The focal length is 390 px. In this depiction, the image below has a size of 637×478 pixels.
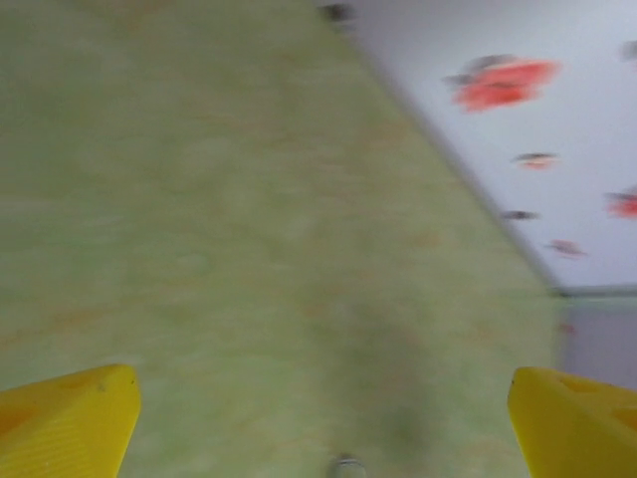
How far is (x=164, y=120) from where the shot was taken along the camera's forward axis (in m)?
0.318

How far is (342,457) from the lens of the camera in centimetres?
39.6

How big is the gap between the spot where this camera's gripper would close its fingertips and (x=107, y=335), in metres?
0.234

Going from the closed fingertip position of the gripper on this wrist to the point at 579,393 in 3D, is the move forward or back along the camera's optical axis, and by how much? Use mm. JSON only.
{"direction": "back", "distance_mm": 21}

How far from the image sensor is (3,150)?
0.807 feet

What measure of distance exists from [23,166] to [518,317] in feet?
2.422

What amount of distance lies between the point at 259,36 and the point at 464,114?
0.331 metres

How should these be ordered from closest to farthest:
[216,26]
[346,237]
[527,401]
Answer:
[527,401] < [216,26] < [346,237]

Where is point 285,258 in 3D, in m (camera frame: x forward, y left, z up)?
(0.380, 0.032, -0.019)

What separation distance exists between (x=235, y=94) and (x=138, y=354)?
0.791ft

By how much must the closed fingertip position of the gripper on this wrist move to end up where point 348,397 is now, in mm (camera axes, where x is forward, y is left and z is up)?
(316, -31, -138)

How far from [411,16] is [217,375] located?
0.461 meters

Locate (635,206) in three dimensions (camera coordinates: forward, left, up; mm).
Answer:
(627, -513, 52)

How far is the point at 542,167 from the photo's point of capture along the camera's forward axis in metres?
0.618

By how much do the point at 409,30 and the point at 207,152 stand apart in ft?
1.063

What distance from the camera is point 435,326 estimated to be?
0.530 metres

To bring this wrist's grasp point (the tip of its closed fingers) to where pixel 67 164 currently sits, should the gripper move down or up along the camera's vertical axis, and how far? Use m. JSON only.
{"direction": "up", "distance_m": 0.081}

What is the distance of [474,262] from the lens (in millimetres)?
623

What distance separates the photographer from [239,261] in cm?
34.8

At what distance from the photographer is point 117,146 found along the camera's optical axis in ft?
0.958

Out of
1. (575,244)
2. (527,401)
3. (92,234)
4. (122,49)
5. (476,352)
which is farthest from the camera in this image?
(575,244)

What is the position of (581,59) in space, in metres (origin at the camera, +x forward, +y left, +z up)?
(0.460, -0.313, 0.213)

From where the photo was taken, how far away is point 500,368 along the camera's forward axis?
2.088 ft

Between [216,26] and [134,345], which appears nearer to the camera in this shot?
[134,345]

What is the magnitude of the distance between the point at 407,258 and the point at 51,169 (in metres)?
0.393

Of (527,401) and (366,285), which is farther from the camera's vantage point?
(366,285)

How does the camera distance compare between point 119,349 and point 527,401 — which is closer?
point 527,401
